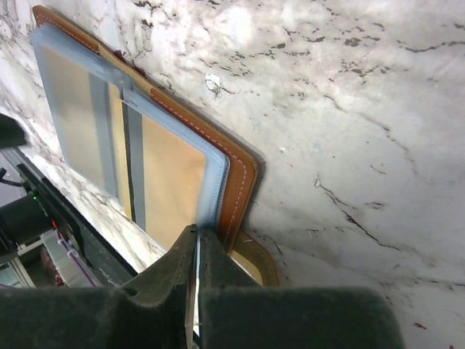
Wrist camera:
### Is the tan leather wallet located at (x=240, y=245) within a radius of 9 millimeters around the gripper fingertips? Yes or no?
no

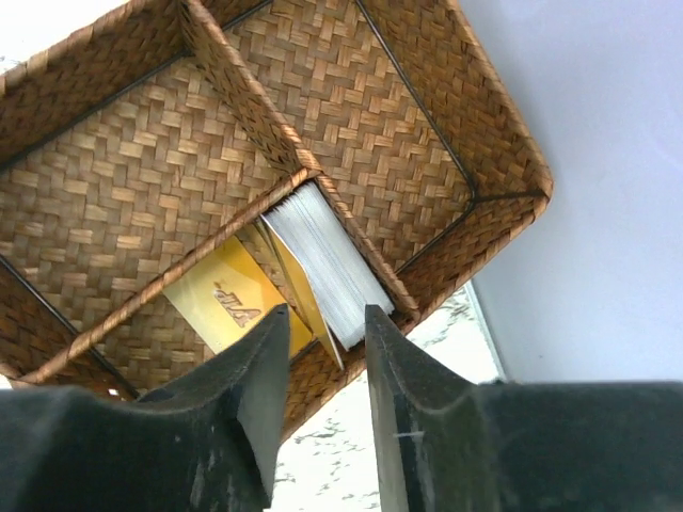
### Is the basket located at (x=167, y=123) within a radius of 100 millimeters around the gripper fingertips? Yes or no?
no

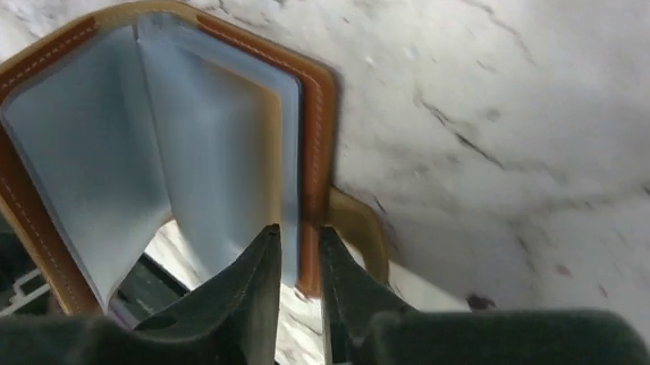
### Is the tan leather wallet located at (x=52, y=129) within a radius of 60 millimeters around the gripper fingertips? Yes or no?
no

